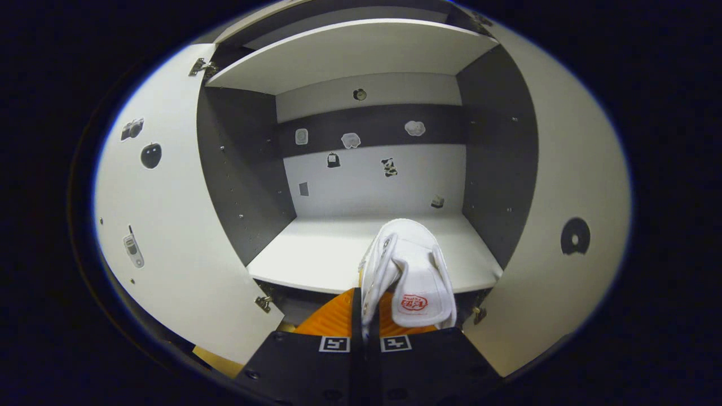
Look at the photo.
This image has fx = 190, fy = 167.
Give me the range from the camera to the spot at (468, 138).
It's about 35.6 centimeters away.

So how far away from us is the shoe cabinet located at (491, 169) in this picture?
Estimated at 27.8 centimeters.

The spot at (437, 240) or the spot at (245, 269): which one is nearer the camera?
The spot at (245, 269).

Give me the range from the camera to the spot at (295, 264).
Approximately 31.9 centimeters.

Give me the range from the camera to the spot at (373, 332).
It's 7.7 centimeters away.

Camera-to-spot at (493, 179) range?
It's about 27.0 centimeters away.

